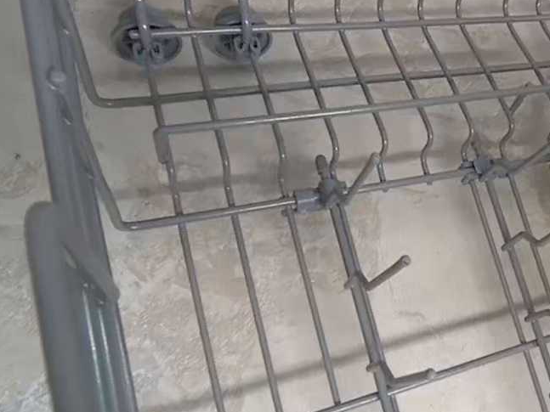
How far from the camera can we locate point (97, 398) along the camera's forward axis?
12.3 centimetres

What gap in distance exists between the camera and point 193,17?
0.397 metres

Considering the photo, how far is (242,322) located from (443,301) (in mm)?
119

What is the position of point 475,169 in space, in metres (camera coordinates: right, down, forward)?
(0.122, -0.022, 0.336)

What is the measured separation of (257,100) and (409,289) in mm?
142

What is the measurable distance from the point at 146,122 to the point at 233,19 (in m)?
0.078

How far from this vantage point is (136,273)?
1.104 feet

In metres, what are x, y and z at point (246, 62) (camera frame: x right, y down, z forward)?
(-0.012, -0.082, 0.381)

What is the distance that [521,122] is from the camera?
0.392 metres

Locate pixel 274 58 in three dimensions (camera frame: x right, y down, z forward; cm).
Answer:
(0.5, -8.7, 38.9)

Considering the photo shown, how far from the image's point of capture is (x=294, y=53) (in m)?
0.393

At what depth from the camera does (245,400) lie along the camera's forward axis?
0.314 m

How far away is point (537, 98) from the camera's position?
1.322ft

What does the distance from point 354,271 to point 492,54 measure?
20.7cm

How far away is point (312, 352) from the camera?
32.3cm

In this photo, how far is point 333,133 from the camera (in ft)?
1.205
